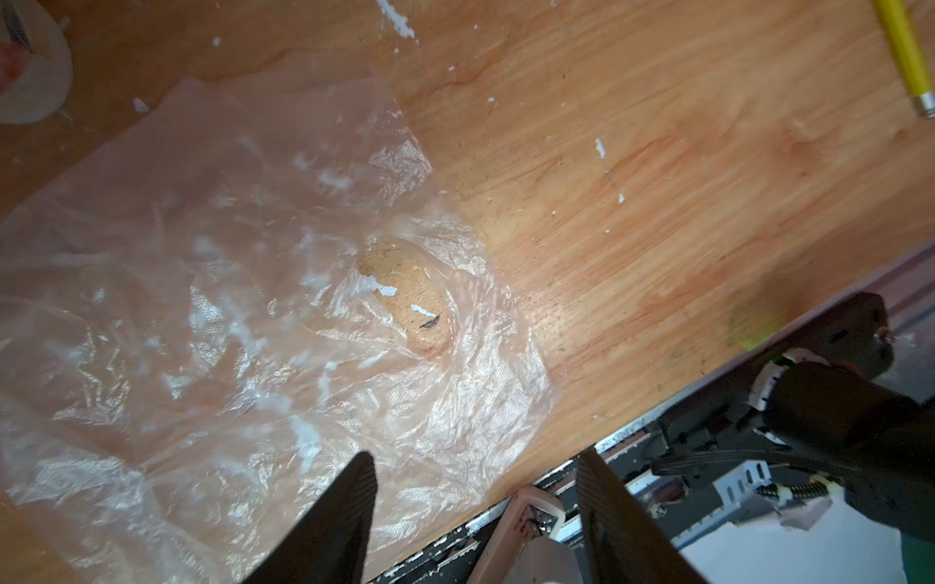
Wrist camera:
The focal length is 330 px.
In real life, the oval cut-out at (404, 299) is about 8 cm long.
For the oval cut-out at (404, 299), the width is 4 cm.
The real-world distance between the oval cut-out at (404, 299) and the plastic carrier bag at (228, 303) is approximately 10 cm.
